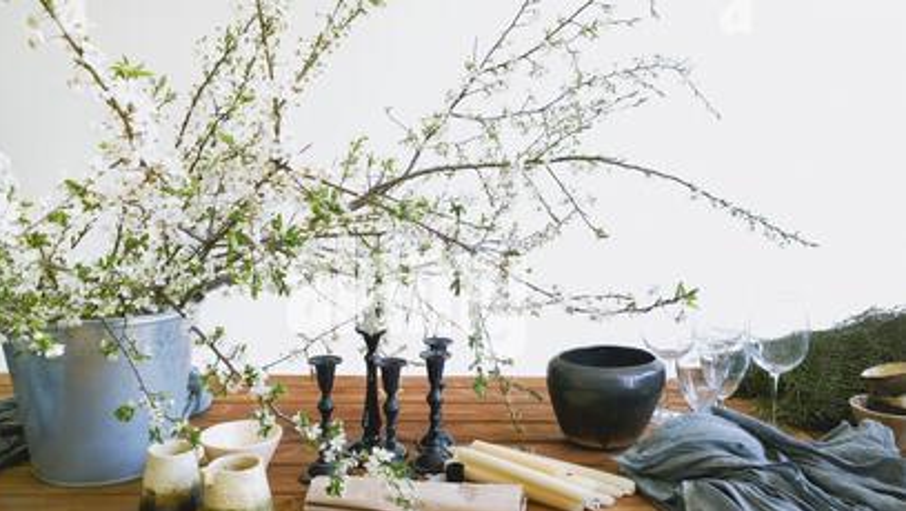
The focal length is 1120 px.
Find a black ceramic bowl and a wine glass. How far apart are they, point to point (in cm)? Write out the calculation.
Black ceramic bowl: at (605, 394), depth ≈ 162.0 cm
Wine glass: at (780, 341), depth ≈ 169.1 cm
Difference across the image ≈ 28.8 cm
Depth difference = 169.1 − 162.0 = 7.1 cm
Total distance = √(difference across the image² + depth difference²) = √(28.8² + 7.1²) = 29.7 cm
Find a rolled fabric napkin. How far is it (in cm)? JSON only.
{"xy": [429, 503], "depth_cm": 144.1}
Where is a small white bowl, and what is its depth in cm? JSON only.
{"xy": [240, 441], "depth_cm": 162.0}
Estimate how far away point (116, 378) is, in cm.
149.7
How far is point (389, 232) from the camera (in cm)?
155.4
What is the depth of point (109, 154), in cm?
136.3
